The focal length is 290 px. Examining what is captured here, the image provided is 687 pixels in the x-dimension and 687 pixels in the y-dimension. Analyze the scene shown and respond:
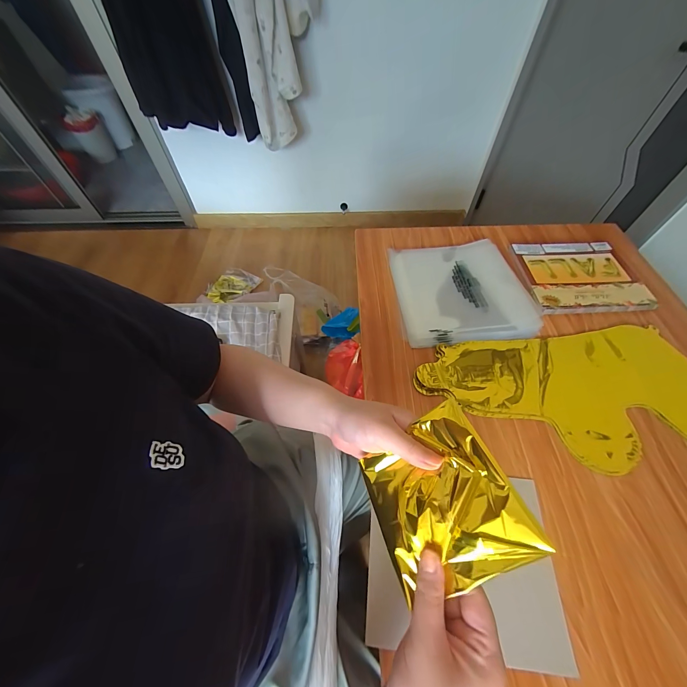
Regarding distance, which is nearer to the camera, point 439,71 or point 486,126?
point 439,71

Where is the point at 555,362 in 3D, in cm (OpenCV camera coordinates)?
(31.6, 2.8, 43.5)

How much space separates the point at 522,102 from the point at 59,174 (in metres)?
2.31

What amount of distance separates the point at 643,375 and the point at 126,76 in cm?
186.8

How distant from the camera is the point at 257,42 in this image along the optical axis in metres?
1.06

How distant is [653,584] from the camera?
0.29 meters

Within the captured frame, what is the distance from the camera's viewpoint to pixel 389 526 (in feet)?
0.86

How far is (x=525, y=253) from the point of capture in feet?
1.80

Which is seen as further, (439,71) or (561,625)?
(439,71)

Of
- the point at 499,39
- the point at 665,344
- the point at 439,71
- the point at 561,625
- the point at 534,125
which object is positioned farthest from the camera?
the point at 534,125

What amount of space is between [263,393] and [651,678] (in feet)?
1.50

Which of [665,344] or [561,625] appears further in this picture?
[665,344]

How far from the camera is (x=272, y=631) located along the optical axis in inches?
14.83

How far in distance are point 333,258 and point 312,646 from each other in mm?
1607

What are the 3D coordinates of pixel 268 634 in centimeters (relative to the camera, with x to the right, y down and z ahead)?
(-9.3, 36.3, 36.5)

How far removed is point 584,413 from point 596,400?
3.2cm

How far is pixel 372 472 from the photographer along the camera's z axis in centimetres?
28.9

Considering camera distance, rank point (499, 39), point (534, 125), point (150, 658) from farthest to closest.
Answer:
point (534, 125), point (499, 39), point (150, 658)

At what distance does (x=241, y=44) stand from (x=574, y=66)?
115.9 centimetres

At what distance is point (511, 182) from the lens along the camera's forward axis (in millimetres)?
1380

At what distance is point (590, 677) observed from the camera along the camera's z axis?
0.26 m

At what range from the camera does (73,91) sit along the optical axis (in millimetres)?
1813

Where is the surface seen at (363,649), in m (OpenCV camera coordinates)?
(0.029, 0.456, 0.435)
